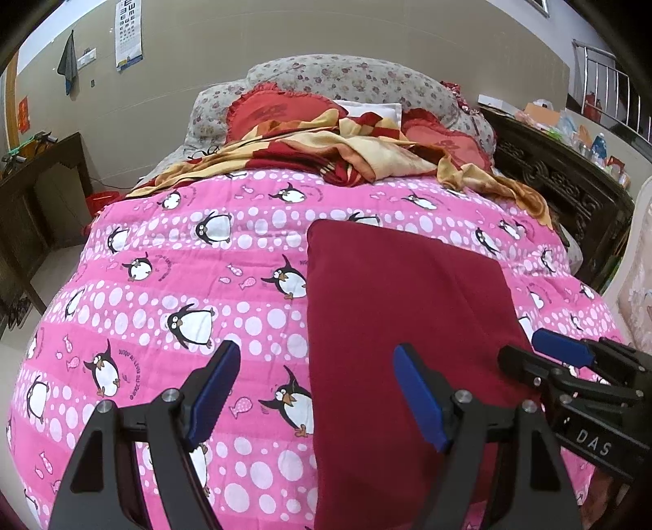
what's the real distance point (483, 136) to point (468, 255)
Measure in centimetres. 106.9
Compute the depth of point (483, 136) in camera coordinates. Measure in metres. 0.816
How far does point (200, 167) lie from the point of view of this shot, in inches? 14.8
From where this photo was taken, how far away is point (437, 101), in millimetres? 754
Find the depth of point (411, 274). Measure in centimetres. 20.6
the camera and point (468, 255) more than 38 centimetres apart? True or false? False.
